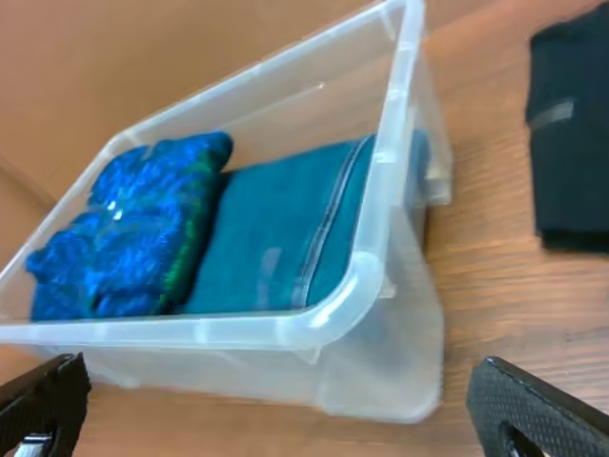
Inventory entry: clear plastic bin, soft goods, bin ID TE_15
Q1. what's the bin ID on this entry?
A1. The bin ID is TE_15.

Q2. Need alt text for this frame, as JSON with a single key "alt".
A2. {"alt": "Clear plastic bin holding a shiny blue bundle and a teal item on a brown surface, with a black item to the right"}

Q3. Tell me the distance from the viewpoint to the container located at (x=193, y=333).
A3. 7.1 in.

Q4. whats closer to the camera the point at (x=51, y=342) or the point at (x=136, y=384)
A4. The point at (x=51, y=342).

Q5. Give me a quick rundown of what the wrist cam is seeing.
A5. A clear plastic bin sits on a brown wood-look surface with a shiny blue bundle and a teal item with a dark stripe inside. A black item lies outside the bin on the right. Dark gripper tips show at the bottom corners, and the image is a bit blurry.

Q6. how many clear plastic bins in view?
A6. There is one clear plastic bin.

